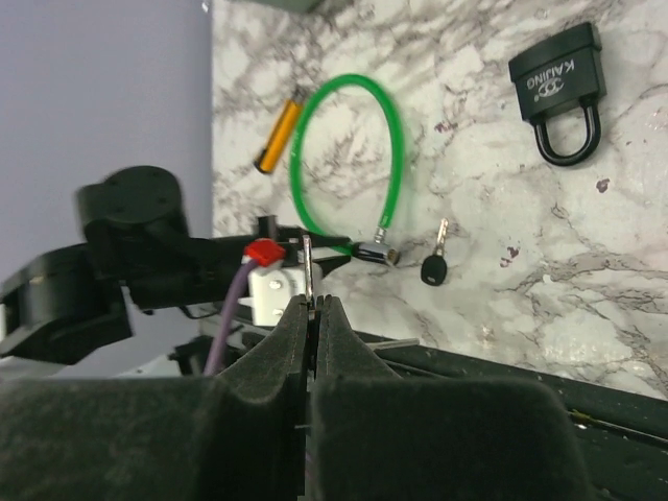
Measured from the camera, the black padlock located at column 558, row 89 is 27.7cm away.
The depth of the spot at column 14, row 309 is 30.3cm.
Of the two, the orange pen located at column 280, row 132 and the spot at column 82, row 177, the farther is the spot at column 82, row 177.
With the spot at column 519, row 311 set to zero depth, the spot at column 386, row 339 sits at 11.1cm.
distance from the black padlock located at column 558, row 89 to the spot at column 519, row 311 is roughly 16.7cm
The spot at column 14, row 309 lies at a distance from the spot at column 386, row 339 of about 32.9cm.
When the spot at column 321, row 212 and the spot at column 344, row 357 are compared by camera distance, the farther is the spot at column 321, row 212.
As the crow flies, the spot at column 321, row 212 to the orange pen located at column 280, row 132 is 13.6cm.
